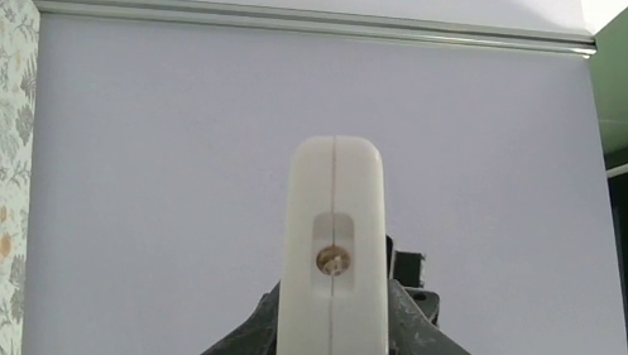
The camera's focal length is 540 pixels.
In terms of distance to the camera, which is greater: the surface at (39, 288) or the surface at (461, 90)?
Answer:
the surface at (461, 90)
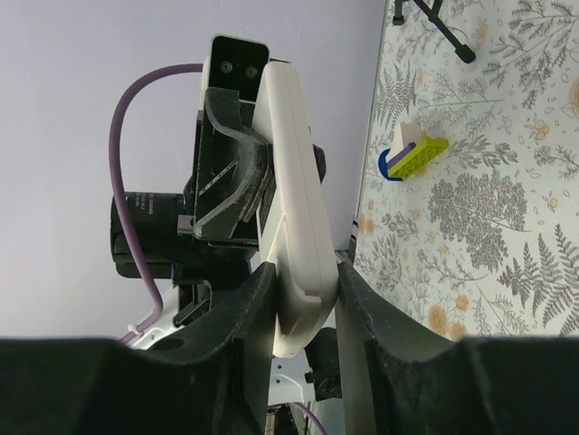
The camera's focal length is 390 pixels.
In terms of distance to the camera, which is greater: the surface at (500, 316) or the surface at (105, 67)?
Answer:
the surface at (105, 67)
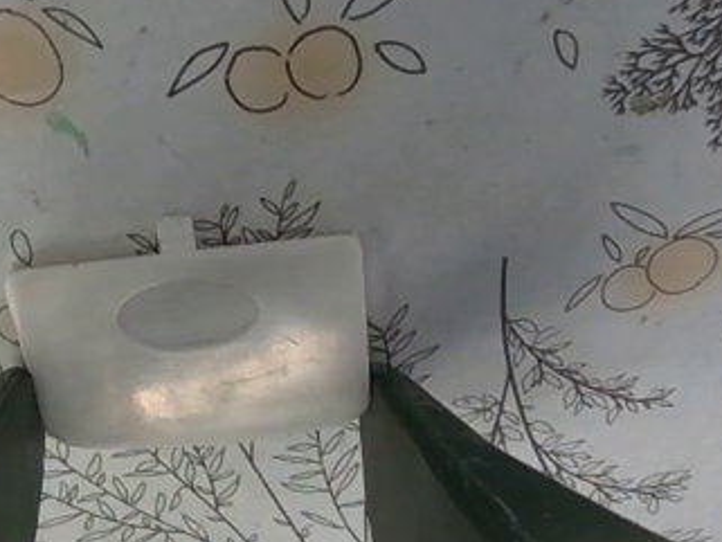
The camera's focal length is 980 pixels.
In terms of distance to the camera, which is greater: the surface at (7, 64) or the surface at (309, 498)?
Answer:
the surface at (309, 498)
